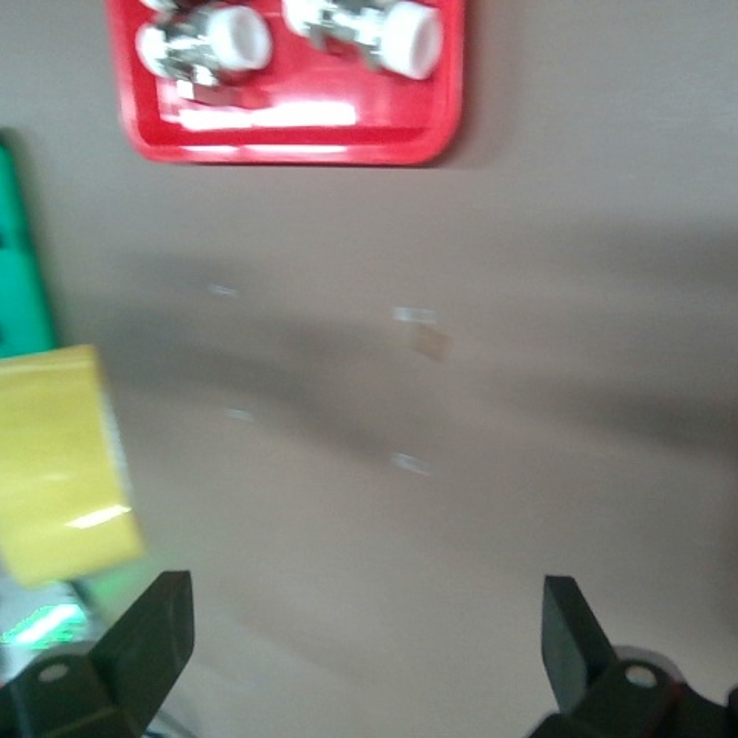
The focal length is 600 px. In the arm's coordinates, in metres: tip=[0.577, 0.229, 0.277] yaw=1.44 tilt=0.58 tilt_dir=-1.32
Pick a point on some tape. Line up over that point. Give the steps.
Tape: pixel (73, 488)
Spot straight below the gripper: (612, 342)
Error right in the picture ≈ -0.214 m
Error up in the picture ≈ -0.045 m
Picture right, in the arm's axes = (cos(yaw), sin(yaw)) = (cos(1.44), sin(1.44)) = (0.130, 0.991)
Picture up, in the arm's axes = (-sin(yaw), cos(yaw)) = (-0.991, 0.130)
Move = error right × picture right + error up × picture up = -0.214 × (0.130, 0.991) + (-0.045) × (-0.991, 0.130) = (0.017, -0.218) m
New position = tip + move = (0.577, 0.229) + (0.017, -0.218) = (0.594, 0.011) m
Length of the move = √(0.017² + (-0.218)²) = 0.219 m
Lined up before the move (within 0.02 m)? 0.219 ≥ 0.02, so no
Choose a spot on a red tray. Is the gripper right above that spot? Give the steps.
Red tray: pixel (314, 108)
Spot straight below the gripper: (612, 342)
Error right in the picture ≈ -0.239 m
Error up in the picture ≈ 0.157 m
Picture right, in the arm's axes = (cos(yaw), sin(yaw)) = (cos(1.44), sin(1.44)) = (0.130, 0.991)
Picture up, in the arm's axes = (-sin(yaw), cos(yaw)) = (-0.991, 0.130)
Move = error right × picture right + error up × picture up = -0.239 × (0.130, 0.991) + 0.157 × (-0.991, 0.130) = (-0.187, -0.216) m
New position = tip + move = (0.577, 0.229) + (-0.187, -0.216) = (0.390, 0.013) m
Length of the move = √((-0.187)² + (-0.216)²) = 0.286 m
Lined up (within 0.02 m)? 0.286 ≥ 0.02, so no
